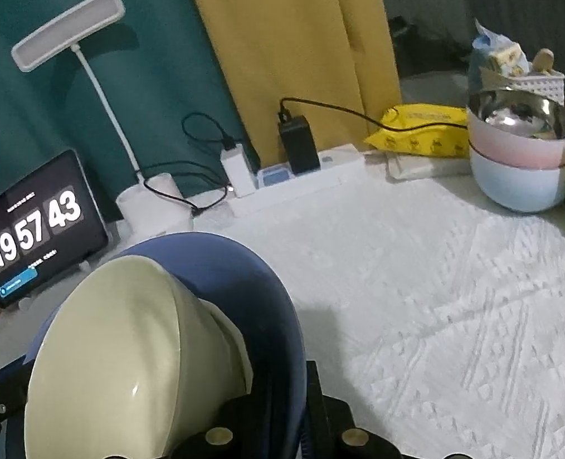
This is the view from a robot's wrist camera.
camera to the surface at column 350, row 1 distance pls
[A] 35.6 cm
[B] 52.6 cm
[A]
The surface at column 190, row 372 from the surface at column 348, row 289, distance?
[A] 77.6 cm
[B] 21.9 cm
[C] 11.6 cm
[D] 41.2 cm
[B]
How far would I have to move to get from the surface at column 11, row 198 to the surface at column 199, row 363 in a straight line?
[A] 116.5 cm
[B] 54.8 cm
[B]
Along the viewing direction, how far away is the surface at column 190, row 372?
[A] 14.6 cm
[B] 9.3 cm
[B]
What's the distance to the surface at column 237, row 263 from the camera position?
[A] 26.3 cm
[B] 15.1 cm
[B]
